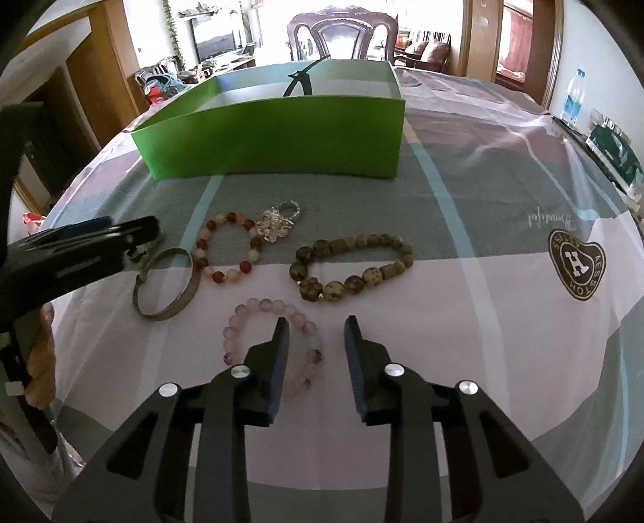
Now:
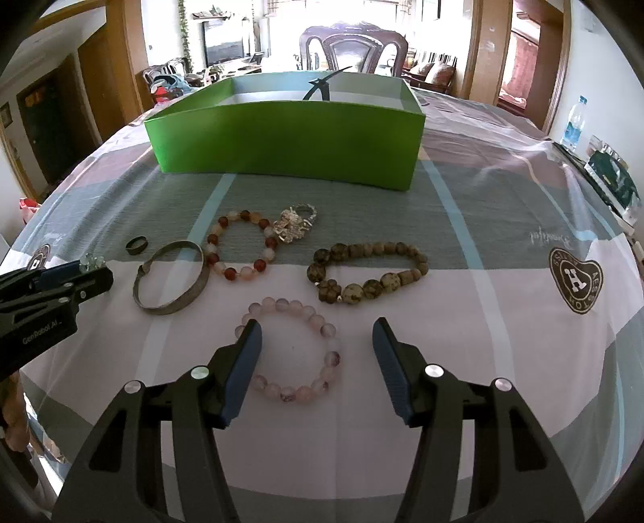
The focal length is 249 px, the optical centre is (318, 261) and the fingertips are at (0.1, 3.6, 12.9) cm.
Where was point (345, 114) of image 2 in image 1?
[325, 106]
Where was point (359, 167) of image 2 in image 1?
[342, 158]
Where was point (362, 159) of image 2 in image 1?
[345, 151]
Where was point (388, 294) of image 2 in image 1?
[370, 289]
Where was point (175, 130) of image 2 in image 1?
[162, 138]
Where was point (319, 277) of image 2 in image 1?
[301, 276]
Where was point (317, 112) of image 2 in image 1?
[297, 107]
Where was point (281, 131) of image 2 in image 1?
[261, 130]
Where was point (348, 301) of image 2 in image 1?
[329, 299]
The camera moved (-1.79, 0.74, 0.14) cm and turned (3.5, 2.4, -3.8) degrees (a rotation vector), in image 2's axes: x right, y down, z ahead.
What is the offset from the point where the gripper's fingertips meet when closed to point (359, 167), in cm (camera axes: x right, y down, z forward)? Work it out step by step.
In image 1: (342, 158)
Lens distortion: small
Without the rotation = (342, 158) rotated by (-3.5, -2.4, 3.8) degrees = (337, 177)
Disparity in x = 337 − 359 = -22 px
Pixels from centre = 337 − 318 = 19 px
Depth = (focal length × move right − pixels from centre × move ahead) / disparity = (249 × (-1.79) − 19 × 0.14) / (-22) = (-445.71 − 2.66) / (-22) = -448.37 / (-22) = 20.4 cm
Right of the camera ≈ 3.6 cm
Down from the camera ≈ -8.3 cm
Offset = (right, down, depth) − fingertips = (3.6, -8.3, 20.4) − (0.1, 3.6, 12.9) = (3.5, -11.9, 7.5) cm
Between the fingers? no
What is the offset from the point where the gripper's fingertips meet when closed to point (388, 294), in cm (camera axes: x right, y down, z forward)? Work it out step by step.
In image 1: (370, 289)
Lens distortion: small
Without the rotation = (370, 289) rotated by (-3.5, -2.4, 3.8) degrees = (357, 307)
Disparity in x = 357 − 388 = -31 px
Pixels from centre = 357 − 318 = 39 px
Depth = (focal length × move right − pixels from centre × move ahead) / disparity = (249 × (-1.79) − 39 × 0.14) / (-31) = (-445.71 − 5.46) / (-31) = -451.17 / (-31) = 14.6 cm
Right of the camera = (x − centre x) × depth / focal length = (388 − 318) × 14.6 / 249 = 4.1 cm
Down from the camera = (y − centre y) × depth / focal length = (294 − 261) × 14.6 / 249 = 1.9 cm
Offset = (right, down, depth) − fingertips = (4.1, 1.9, 14.6) − (0.1, 3.6, 12.9) = (4.0, -1.7, 1.7) cm
Between the fingers? no
